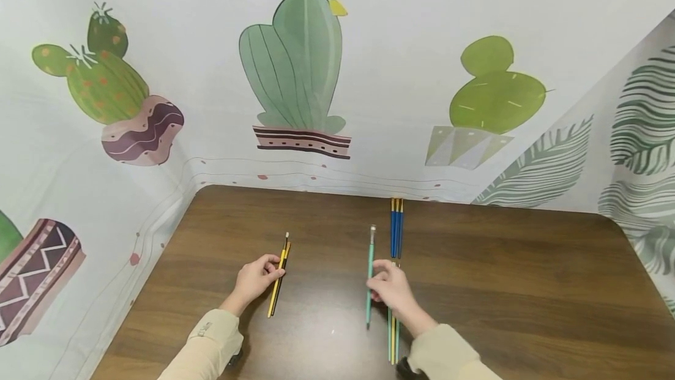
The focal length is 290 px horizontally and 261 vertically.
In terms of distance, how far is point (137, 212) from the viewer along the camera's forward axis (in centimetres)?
56.6

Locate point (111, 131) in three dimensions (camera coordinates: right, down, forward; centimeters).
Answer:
(-37.4, -10.8, 45.8)

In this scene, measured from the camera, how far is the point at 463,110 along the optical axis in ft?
1.473

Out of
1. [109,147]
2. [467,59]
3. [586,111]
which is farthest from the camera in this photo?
[109,147]

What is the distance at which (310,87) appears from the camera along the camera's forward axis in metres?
0.446

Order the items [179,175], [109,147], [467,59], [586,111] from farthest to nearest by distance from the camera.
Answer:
[179,175]
[109,147]
[586,111]
[467,59]

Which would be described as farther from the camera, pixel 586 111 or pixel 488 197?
pixel 488 197

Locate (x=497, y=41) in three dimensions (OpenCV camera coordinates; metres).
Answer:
(0.191, -0.197, 0.351)

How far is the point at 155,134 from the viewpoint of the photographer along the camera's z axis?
523 millimetres

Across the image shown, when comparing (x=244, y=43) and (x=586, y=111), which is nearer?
(x=244, y=43)

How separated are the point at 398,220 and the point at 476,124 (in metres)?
0.297

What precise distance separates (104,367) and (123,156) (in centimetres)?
41.7

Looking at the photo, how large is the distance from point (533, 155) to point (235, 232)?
63.8 centimetres

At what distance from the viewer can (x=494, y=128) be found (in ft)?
1.547

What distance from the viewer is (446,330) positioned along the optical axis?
1.348ft

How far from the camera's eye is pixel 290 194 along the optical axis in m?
0.748

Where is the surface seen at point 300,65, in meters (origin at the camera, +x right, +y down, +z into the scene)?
(-0.054, -0.201, 0.415)

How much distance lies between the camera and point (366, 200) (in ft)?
2.367

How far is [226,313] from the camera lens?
0.453 meters

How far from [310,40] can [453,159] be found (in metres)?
0.347

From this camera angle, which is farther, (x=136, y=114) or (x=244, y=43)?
(x=136, y=114)

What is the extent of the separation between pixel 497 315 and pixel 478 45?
0.495 metres

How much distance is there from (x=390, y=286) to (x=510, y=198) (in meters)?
0.394
